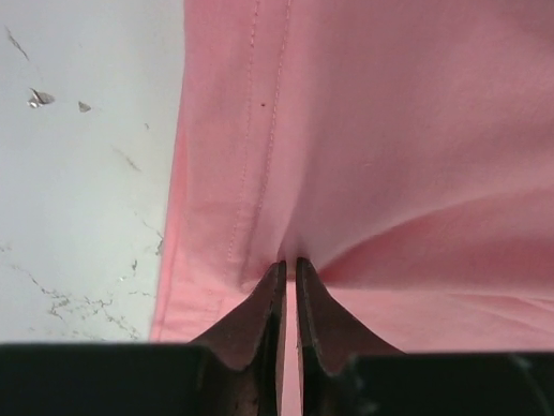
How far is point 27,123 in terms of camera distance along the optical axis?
146mm

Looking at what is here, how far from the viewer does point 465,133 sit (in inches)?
4.43

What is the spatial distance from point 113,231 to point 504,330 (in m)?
0.16

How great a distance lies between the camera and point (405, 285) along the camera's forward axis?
0.15 metres

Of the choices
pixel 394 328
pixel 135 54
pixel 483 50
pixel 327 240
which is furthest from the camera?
pixel 394 328

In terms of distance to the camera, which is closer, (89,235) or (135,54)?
(135,54)

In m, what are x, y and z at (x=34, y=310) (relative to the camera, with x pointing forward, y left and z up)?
(0.227, 0.130, -0.055)

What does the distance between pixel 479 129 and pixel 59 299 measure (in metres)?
0.20

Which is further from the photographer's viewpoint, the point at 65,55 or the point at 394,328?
the point at 394,328

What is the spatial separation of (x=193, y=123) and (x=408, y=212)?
0.07m

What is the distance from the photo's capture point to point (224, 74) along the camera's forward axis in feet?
0.39

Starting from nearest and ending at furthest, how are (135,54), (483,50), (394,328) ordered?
(483,50)
(135,54)
(394,328)

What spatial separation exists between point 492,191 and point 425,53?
0.05 m

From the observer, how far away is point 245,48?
0.370 ft

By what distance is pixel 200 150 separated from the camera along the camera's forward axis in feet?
0.45

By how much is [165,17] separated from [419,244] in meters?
0.10

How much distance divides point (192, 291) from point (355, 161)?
9.8 cm

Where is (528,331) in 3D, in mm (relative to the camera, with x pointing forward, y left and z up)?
(157, -98, -48)

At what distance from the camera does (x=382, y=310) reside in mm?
165

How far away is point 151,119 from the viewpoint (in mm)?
133

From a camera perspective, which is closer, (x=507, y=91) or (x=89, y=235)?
(x=507, y=91)

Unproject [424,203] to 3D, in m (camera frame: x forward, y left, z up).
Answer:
(0.128, -0.046, 0.001)

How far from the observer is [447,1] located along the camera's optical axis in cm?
9.5
